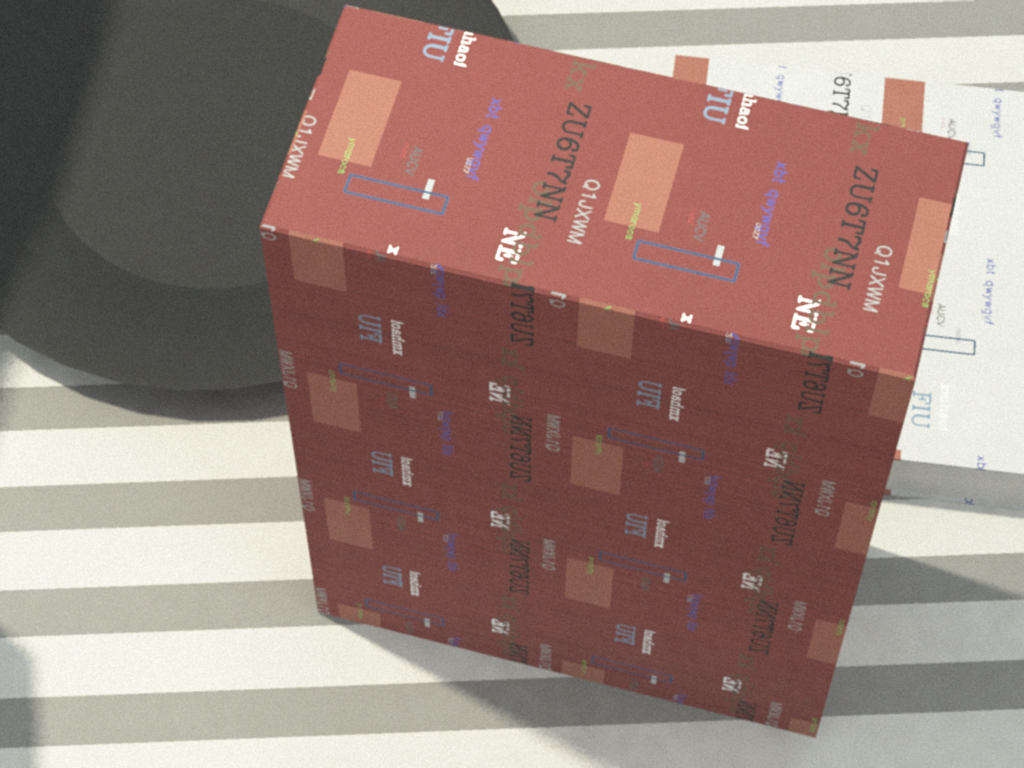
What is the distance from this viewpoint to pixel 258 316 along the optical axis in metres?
0.793

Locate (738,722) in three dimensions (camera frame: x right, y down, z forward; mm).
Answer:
(65, 98, 737)

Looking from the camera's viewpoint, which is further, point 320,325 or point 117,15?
point 117,15

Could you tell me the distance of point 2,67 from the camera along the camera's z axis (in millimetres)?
840

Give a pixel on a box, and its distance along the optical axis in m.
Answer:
(598, 359), 0.584 m

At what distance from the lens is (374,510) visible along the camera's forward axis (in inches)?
26.93

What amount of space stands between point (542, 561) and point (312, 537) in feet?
0.226

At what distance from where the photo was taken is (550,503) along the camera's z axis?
652 mm

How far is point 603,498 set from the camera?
64.2cm

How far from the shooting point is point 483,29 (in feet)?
2.766

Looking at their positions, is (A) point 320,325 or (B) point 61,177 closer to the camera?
(A) point 320,325

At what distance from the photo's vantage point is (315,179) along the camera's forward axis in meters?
0.580

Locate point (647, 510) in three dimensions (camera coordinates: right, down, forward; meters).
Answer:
(0.034, 0.032, 0.641)

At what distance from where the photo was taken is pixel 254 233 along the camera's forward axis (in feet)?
2.676

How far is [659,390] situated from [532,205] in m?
0.052

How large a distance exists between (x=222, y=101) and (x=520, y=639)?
222 mm

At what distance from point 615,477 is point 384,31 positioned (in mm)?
123
